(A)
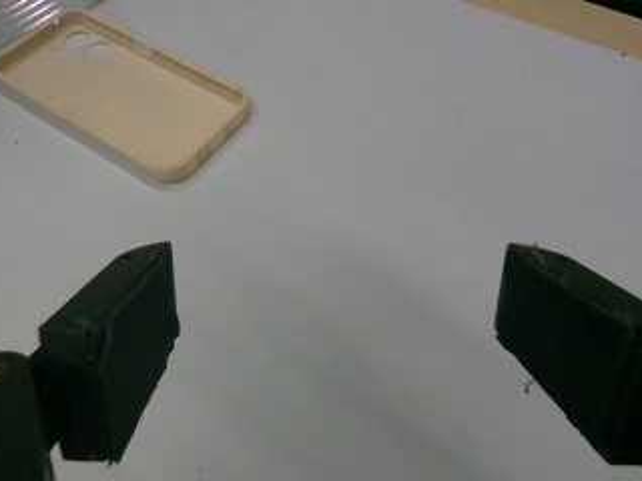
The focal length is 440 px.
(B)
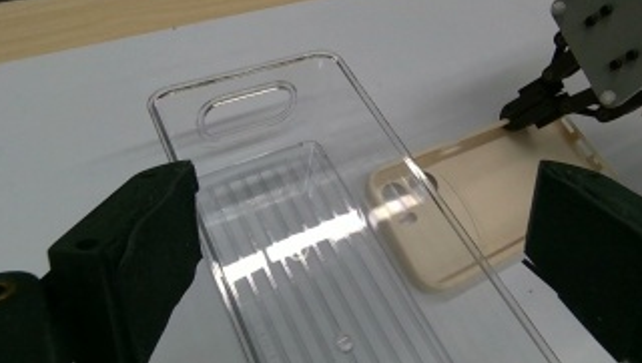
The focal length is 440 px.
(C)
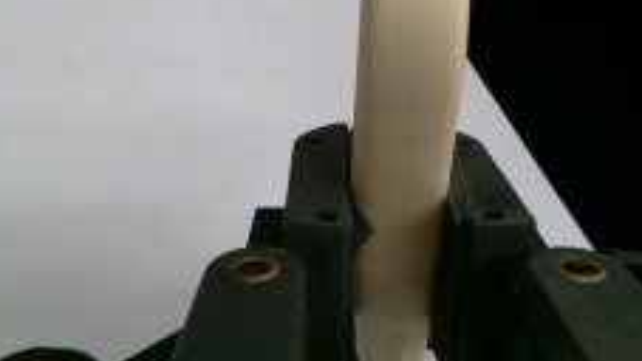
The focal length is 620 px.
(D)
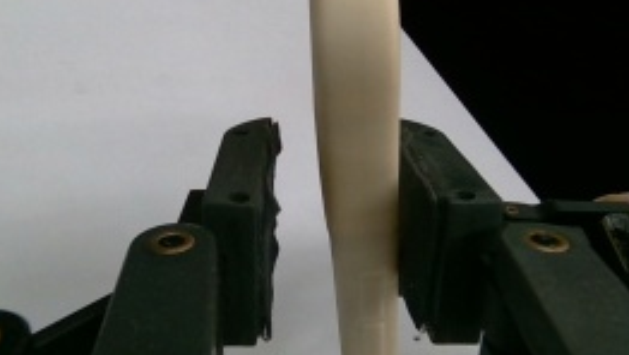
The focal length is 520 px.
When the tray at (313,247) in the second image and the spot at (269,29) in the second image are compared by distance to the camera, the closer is the tray at (313,247) in the second image.
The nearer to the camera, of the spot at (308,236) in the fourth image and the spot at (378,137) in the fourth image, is the spot at (378,137) in the fourth image.
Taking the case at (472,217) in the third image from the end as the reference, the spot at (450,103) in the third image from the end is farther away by 0.054 m.
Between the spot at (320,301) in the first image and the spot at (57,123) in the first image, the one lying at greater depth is the spot at (57,123) in the first image.
